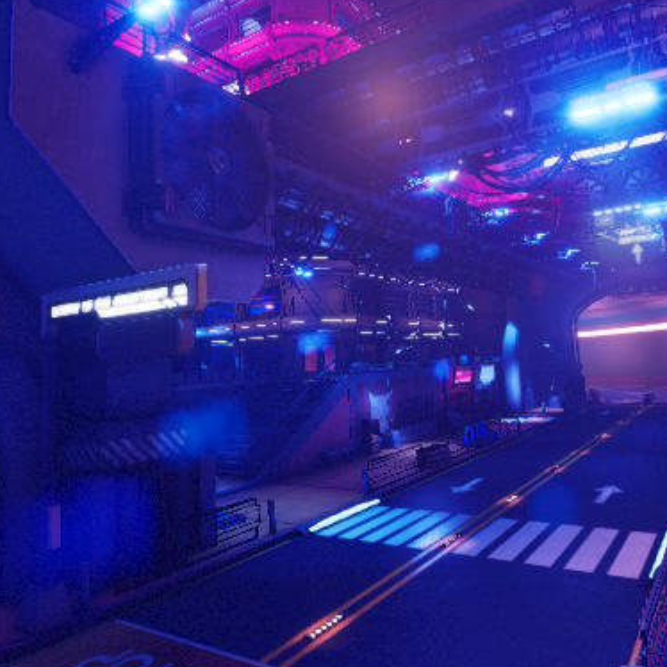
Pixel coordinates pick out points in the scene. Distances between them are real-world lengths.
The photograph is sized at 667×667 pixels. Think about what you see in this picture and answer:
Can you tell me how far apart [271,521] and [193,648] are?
686cm

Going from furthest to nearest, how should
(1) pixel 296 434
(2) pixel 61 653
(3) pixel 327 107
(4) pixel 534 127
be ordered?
(1) pixel 296 434
(3) pixel 327 107
(4) pixel 534 127
(2) pixel 61 653

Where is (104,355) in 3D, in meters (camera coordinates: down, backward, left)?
(0.39, -12.33, 4.67)

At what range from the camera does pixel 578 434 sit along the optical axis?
3719 cm

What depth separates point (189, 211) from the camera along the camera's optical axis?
1418cm

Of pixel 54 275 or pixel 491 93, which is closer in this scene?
pixel 54 275

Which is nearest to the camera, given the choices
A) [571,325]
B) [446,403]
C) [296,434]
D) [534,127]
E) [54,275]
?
[54,275]

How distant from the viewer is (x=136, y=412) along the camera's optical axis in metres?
17.3

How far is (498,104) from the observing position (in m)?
22.6

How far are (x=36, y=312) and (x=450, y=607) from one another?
44.9ft

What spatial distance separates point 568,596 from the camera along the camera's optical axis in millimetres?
12896

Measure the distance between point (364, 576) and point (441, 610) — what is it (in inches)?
112

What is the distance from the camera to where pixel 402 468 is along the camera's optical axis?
94.1ft

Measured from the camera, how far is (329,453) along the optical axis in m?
30.0

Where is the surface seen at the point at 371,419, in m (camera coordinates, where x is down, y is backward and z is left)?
(4.93, -33.97, -2.43)

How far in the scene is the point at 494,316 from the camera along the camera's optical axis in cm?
5804

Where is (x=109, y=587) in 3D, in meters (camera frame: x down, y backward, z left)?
(6.30, -15.43, 5.53)

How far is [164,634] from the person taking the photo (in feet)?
42.4

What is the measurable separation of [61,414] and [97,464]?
8.12 feet

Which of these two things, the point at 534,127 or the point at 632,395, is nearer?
the point at 534,127

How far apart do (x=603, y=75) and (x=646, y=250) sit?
34.5m

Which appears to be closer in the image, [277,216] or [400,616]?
[400,616]

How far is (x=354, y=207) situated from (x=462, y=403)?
26.9 meters
